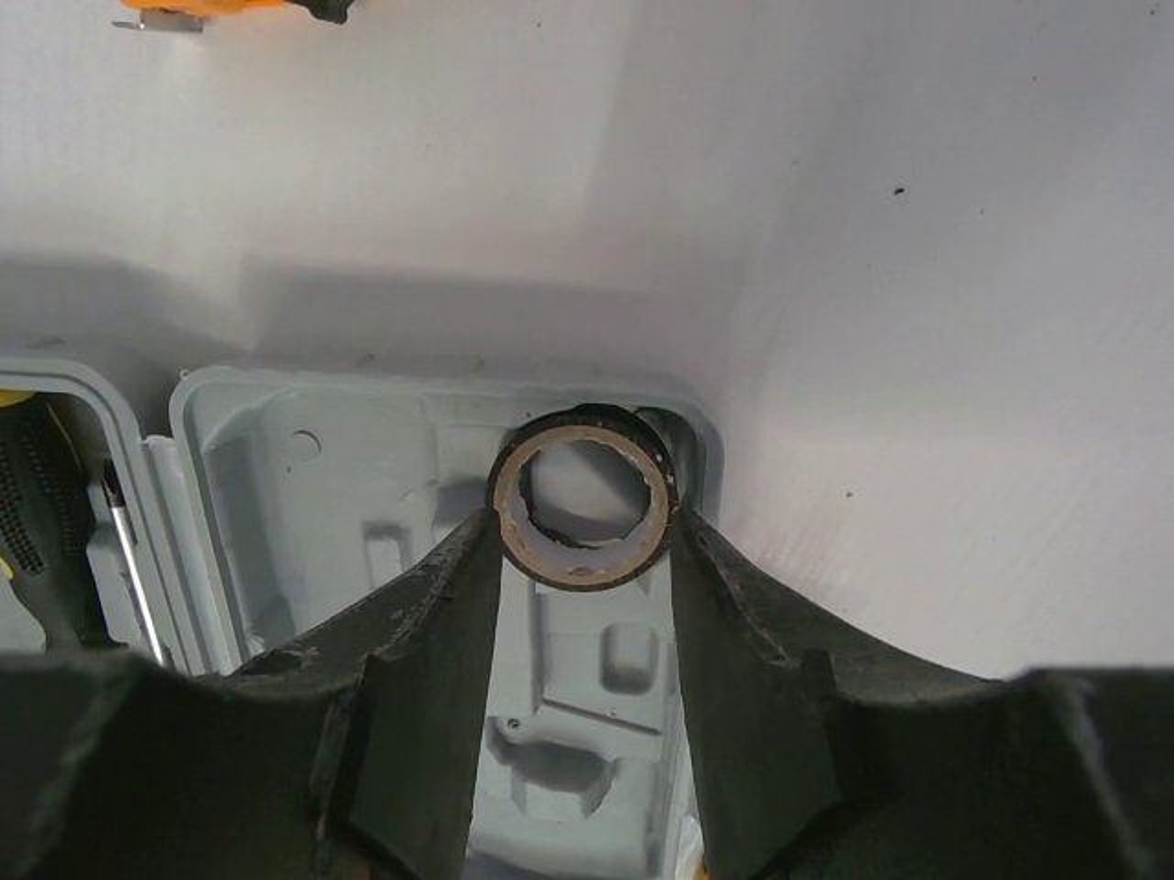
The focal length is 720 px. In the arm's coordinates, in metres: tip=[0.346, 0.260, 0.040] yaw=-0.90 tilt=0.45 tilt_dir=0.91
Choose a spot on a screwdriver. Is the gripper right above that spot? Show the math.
Screwdriver: at (46, 514)
Spot straight below the gripper: (591, 483)
Gap right in the image: about -0.132 m
Gap up in the image: about -0.012 m
Image right, in the arm's axes = (cos(yaw), sin(yaw)) = (cos(-0.90), sin(-0.90)) = (0.622, -0.783)
Image up, in the arm's axes = (-sin(yaw), cos(yaw)) = (0.783, 0.622)
Move = gap right * image right + gap up * image up = -0.132 * (0.622, -0.783) + (-0.012) * (0.783, 0.622) = (-0.092, 0.096) m
Goal = tip + move = (0.346, 0.260) + (-0.092, 0.096) = (0.254, 0.356) m
Length of the move = sqrt((-0.092)^2 + 0.096^2) = 0.133 m
Lined up (within 0.02 m)? 0.133 >= 0.02, so no
